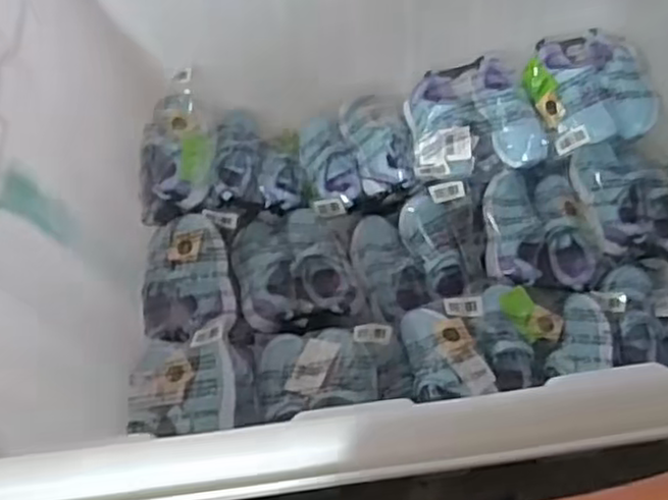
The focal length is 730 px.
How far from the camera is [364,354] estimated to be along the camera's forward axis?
981 millimetres

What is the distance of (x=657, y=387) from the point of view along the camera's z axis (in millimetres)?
463

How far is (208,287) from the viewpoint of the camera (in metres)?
1.025

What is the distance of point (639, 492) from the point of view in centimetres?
30.2

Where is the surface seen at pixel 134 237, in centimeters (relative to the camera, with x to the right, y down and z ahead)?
(-29.1, -2.0, 110.3)

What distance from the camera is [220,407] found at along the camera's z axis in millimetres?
920

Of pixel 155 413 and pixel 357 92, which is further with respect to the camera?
pixel 357 92

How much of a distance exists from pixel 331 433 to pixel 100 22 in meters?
0.719

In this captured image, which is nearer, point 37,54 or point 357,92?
point 37,54

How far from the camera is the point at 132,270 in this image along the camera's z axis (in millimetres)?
1085

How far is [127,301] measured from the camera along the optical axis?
1061 millimetres

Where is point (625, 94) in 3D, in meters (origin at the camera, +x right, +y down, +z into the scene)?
(0.436, -0.233, 1.042)

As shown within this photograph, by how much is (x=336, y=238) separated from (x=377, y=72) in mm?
277

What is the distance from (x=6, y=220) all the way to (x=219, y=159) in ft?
1.248

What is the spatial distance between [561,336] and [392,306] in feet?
0.769

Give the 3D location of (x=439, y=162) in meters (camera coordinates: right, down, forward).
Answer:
(0.155, -0.128, 1.044)

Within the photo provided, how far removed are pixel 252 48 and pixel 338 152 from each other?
0.203 m

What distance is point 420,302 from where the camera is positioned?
3.434 feet

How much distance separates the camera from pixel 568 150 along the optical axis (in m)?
1.026

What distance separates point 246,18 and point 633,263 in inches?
26.14
